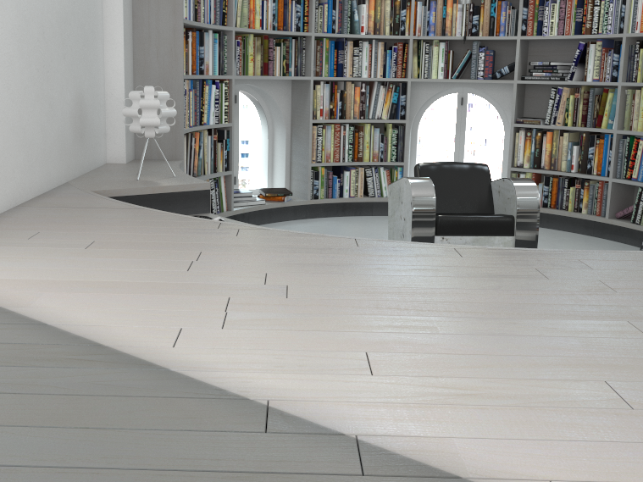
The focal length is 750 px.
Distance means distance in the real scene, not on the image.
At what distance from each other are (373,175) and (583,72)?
2020 mm

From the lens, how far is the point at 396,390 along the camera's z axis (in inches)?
58.5

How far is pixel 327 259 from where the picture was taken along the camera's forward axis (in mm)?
2501

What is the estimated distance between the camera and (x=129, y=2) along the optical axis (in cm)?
488

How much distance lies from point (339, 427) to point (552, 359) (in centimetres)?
60

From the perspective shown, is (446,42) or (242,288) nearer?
(242,288)

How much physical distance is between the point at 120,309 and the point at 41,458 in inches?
29.9

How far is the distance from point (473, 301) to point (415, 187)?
270cm

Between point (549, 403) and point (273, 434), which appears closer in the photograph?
point (273, 434)

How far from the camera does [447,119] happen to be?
31449mm

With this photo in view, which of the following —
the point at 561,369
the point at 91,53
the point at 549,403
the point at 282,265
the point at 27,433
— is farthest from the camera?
the point at 91,53

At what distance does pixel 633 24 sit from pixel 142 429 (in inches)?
228

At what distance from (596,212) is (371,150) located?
202 cm

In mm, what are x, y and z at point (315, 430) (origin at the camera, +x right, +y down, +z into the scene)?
(-11, 326, 1307)

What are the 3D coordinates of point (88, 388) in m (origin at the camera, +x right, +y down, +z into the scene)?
(-0.45, 0.28, 1.43)

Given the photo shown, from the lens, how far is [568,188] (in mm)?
6658

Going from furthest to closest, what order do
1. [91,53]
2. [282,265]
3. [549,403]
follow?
[91,53] > [282,265] > [549,403]

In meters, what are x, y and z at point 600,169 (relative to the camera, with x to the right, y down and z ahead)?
(2.31, -0.59, 6.37)

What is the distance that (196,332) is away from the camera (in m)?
1.76

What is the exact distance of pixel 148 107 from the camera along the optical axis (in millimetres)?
4090

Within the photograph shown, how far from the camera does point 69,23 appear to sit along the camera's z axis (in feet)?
13.1

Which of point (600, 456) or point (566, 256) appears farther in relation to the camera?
point (566, 256)

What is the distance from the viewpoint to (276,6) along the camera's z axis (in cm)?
631
